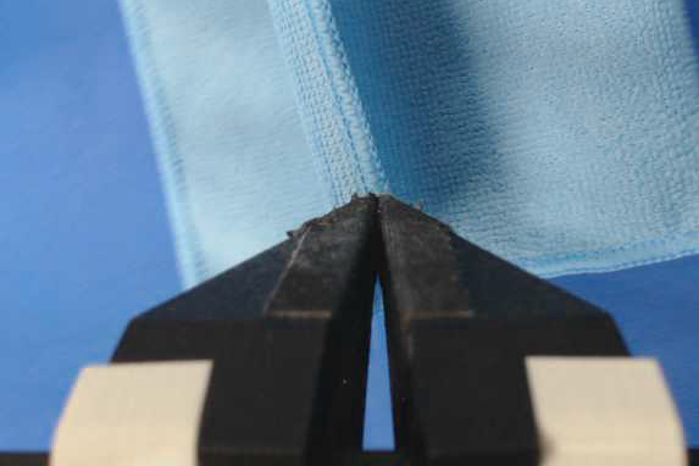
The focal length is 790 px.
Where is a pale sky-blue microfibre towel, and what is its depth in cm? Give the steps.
Pixel: (470, 50)
Edges: (141, 82), (697, 69)
Size in the image = sqrt((697 - 141)^2 + (82 - 69)^2) = 556 px
True size: about 14.3 cm
Depth = focal length * true size / size in the image = 790 * 14.3 / 556 = 20.3 cm
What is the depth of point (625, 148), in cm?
19.4
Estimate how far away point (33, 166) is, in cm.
21.9
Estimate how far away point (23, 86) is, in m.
0.220
